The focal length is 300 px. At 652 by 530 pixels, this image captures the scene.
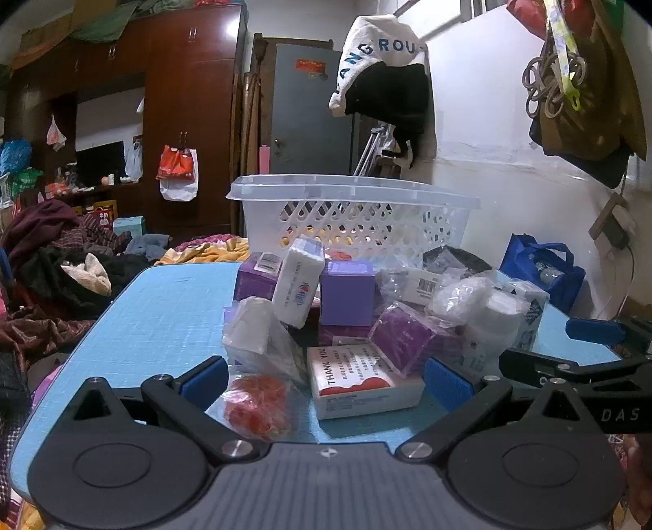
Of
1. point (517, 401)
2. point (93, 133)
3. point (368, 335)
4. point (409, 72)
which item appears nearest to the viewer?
point (517, 401)

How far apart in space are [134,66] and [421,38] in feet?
7.447

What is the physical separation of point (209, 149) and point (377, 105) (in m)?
1.533

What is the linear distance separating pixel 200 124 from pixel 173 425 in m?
2.597

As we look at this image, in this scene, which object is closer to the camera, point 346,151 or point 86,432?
point 86,432

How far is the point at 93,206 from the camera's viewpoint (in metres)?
2.075

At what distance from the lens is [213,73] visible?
1.877m

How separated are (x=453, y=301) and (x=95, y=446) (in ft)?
0.633

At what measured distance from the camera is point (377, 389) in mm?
179

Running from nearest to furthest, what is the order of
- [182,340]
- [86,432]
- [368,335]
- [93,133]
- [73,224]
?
[86,432] → [368,335] → [182,340] → [73,224] → [93,133]

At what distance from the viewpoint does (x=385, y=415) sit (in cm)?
19.1

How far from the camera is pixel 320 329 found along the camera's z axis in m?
0.224

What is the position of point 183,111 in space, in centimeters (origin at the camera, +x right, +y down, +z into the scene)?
(-116.2, -144.9, 196.9)

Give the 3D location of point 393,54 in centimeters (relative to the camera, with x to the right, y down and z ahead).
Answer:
(34.2, -118.3, 116.5)

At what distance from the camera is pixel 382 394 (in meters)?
0.182

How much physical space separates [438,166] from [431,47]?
27.26 inches

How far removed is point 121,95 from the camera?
2.039 m

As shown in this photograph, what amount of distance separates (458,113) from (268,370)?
1345 mm

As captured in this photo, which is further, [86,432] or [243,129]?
[243,129]

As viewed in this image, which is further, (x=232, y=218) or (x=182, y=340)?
(x=232, y=218)

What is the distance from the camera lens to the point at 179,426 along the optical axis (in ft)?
0.226

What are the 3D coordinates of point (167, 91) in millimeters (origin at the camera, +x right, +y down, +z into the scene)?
(-1301, -1627, 1856)

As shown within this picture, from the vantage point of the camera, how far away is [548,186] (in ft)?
2.210
